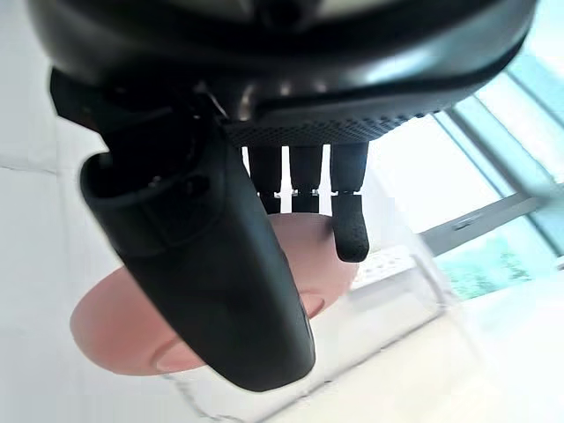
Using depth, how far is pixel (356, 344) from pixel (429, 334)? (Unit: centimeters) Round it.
roughly 20 cm
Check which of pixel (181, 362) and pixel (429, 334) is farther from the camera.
pixel (429, 334)
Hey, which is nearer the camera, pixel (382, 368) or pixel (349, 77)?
pixel (349, 77)
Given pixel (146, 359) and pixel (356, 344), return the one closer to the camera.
pixel (146, 359)
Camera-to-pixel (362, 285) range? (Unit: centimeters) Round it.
roughly 66 cm
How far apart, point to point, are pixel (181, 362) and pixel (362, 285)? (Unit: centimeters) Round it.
roughly 58 cm
